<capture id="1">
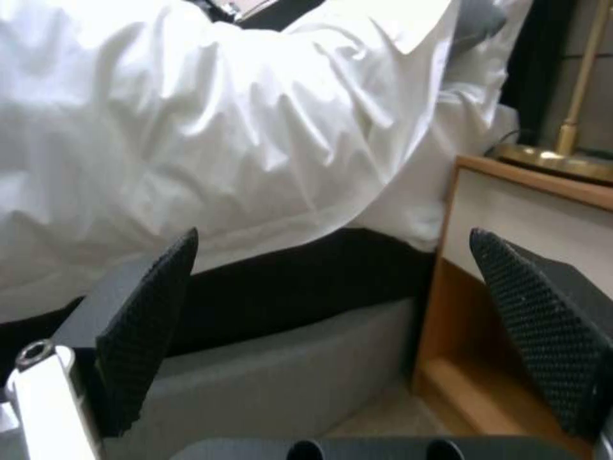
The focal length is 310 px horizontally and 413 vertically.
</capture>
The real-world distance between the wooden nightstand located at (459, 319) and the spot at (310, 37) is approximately 63 cm.
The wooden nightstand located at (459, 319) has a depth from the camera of 79 cm.
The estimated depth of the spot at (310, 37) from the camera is 46 cm.
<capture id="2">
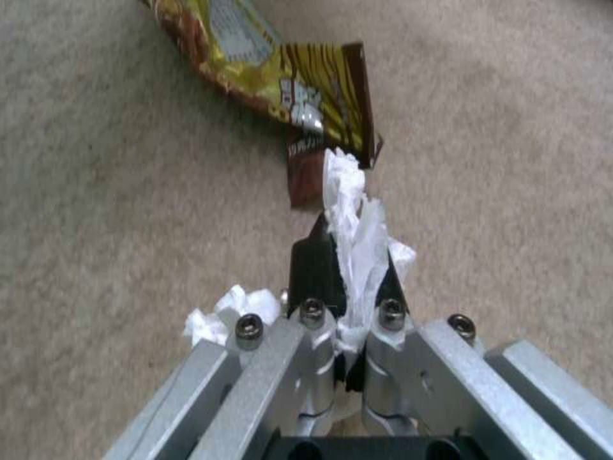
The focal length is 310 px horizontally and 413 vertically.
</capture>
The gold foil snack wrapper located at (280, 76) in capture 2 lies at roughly 18 cm from the camera.
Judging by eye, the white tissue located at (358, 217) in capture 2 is 13 cm from the camera.
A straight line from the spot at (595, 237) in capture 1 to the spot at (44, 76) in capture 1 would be 71 cm long.
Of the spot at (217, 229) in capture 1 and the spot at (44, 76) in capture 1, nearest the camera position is the spot at (44, 76) in capture 1.
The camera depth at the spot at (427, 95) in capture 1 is 46 cm.
